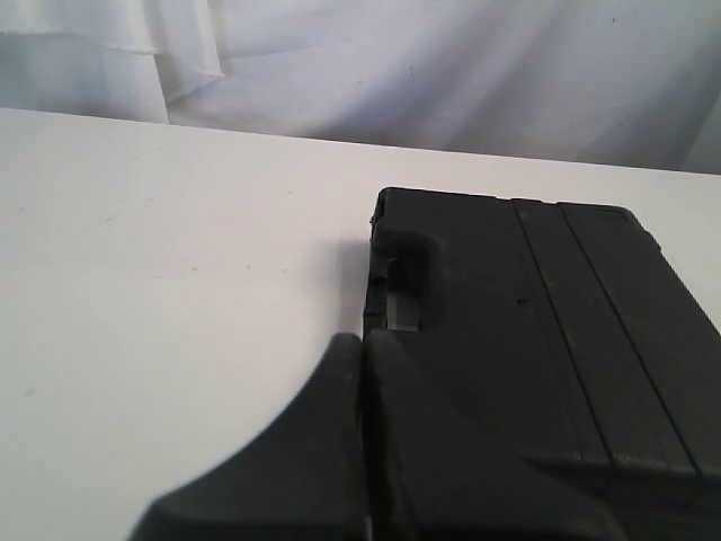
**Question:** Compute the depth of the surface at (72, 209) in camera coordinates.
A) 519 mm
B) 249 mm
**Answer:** A

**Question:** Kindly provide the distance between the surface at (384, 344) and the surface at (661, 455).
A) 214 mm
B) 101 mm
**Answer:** A

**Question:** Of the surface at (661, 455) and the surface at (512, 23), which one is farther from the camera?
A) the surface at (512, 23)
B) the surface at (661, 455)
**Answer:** A

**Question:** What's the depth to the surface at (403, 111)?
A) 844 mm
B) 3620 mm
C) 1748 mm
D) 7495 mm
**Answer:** A

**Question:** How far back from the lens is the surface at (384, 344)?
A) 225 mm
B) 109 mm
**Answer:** B

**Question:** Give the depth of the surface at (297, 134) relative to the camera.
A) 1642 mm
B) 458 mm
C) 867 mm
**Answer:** C

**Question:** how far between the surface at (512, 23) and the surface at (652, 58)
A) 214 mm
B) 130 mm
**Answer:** A

